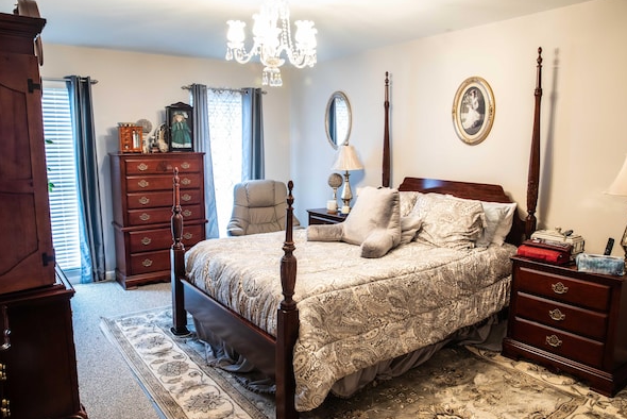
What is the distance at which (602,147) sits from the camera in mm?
3082

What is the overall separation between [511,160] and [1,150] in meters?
3.32

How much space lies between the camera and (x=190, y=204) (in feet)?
16.4

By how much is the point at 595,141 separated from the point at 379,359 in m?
2.09

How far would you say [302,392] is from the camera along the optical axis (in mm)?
2200

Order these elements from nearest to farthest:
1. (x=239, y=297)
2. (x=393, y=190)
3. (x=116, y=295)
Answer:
(x=239, y=297) → (x=393, y=190) → (x=116, y=295)

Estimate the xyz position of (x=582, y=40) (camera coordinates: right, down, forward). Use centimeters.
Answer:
(183, -114, 313)

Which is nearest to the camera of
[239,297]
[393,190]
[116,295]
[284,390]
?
[284,390]

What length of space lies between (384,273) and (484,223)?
1.12 meters

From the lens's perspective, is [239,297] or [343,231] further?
[343,231]

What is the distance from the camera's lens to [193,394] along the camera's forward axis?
106 inches

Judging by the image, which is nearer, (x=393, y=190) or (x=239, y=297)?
(x=239, y=297)

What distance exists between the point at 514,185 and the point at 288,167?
318 centimetres

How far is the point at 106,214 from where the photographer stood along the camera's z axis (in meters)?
5.00

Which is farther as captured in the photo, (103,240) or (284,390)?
(103,240)

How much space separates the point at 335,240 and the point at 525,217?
1.46 metres

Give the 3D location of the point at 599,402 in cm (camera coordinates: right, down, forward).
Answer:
(163, 110, 260)

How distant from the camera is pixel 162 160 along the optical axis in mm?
4773

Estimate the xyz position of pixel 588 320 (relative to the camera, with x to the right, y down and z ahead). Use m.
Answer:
(1.64, 0.66, 2.73)

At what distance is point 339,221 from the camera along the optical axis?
14.6 ft

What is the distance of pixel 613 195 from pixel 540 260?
0.58 meters

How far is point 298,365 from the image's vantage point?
221 centimetres

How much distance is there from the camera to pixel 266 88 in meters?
5.81
